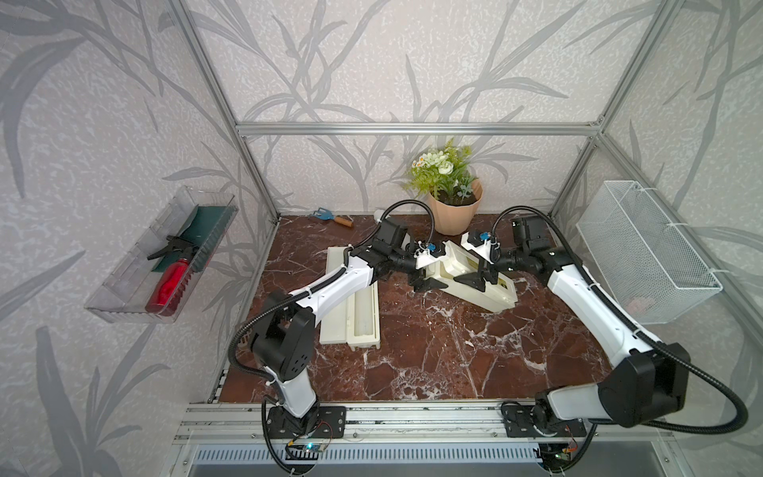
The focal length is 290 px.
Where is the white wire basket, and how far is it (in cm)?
(651, 267), 64.5 cm
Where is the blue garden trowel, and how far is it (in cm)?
(320, 213), 124.4 cm
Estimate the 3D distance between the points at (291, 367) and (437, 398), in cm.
48.0
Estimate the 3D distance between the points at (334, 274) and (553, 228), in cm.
45.4
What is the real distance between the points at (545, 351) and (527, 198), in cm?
62.1
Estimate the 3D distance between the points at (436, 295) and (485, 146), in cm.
55.2
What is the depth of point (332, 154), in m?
1.053
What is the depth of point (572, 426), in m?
0.740
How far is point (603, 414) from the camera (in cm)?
50.0
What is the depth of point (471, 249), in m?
0.670
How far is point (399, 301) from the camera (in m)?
0.976
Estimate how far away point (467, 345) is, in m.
0.882
